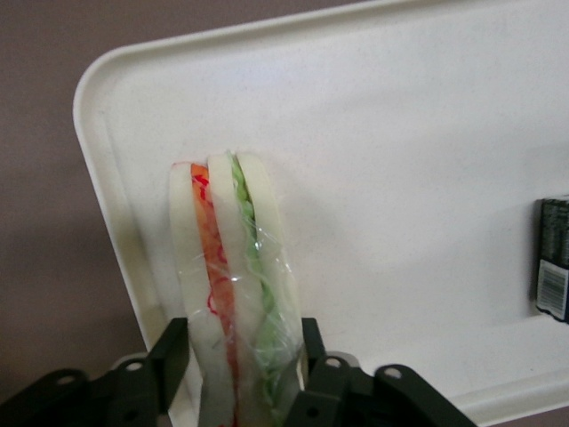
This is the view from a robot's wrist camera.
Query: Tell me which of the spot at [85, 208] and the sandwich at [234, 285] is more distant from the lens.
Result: The spot at [85, 208].
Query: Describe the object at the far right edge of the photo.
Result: A dark package with a barcode
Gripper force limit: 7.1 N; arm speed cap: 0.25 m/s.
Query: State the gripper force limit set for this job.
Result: 7.1 N
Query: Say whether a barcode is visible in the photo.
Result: Yes, a barcode is visible.
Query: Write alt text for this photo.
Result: A robot gripper closes around a plastic-wrapped sandwich on a white tray.
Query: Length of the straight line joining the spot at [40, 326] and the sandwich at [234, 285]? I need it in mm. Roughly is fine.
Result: 140 millimeters.
